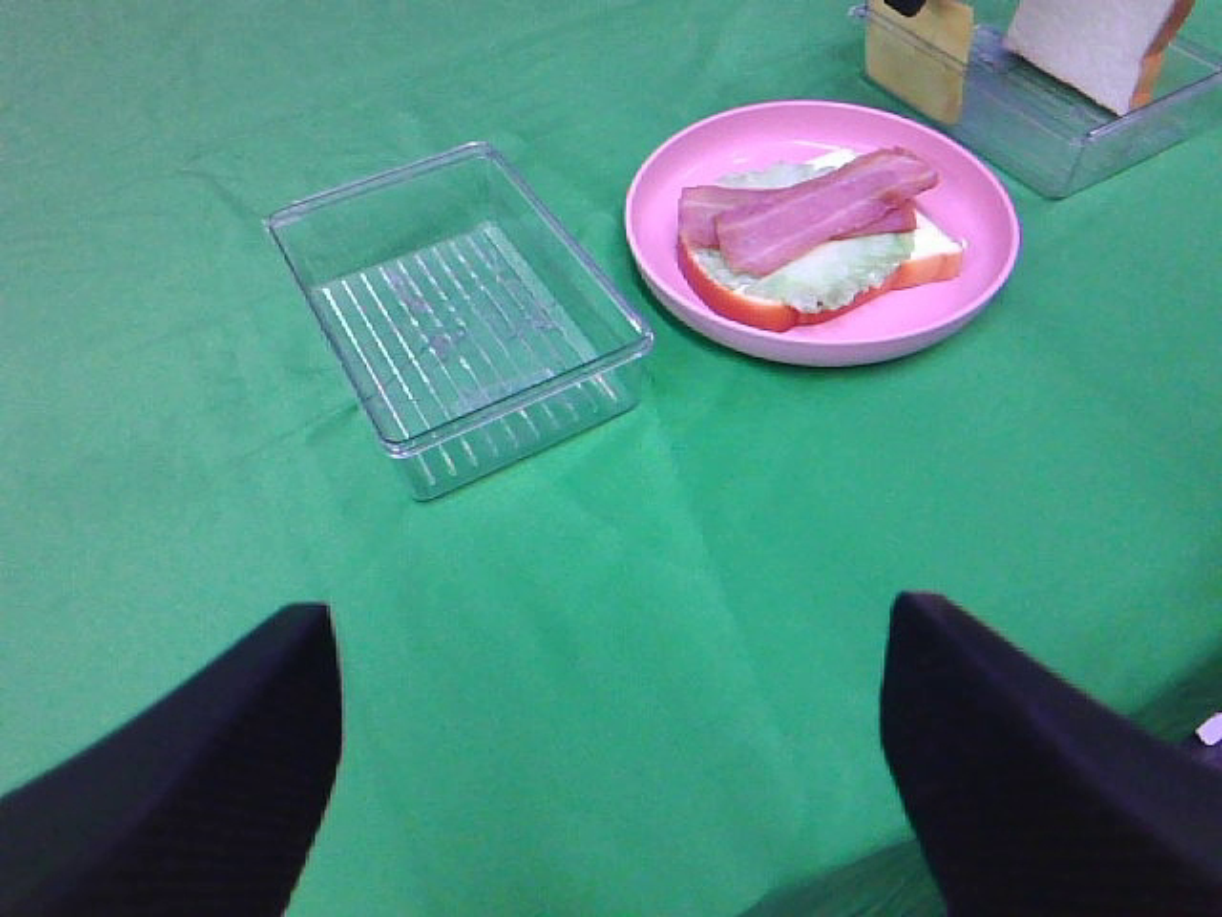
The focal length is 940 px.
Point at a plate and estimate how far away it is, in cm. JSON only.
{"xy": [749, 138], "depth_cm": 58.4}
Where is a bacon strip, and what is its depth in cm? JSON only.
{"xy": [778, 228], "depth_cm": 50.6}
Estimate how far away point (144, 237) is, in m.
0.57
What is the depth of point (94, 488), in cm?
44.9
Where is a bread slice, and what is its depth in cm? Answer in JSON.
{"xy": [1100, 46], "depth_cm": 60.6}
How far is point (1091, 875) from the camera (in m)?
0.07
